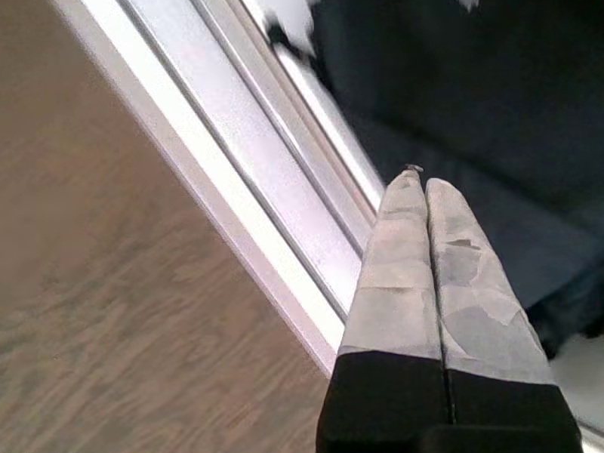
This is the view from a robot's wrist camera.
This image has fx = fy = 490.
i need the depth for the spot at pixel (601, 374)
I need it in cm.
34.3
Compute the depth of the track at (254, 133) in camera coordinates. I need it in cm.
37.6
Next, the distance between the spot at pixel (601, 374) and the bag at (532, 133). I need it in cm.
19.2
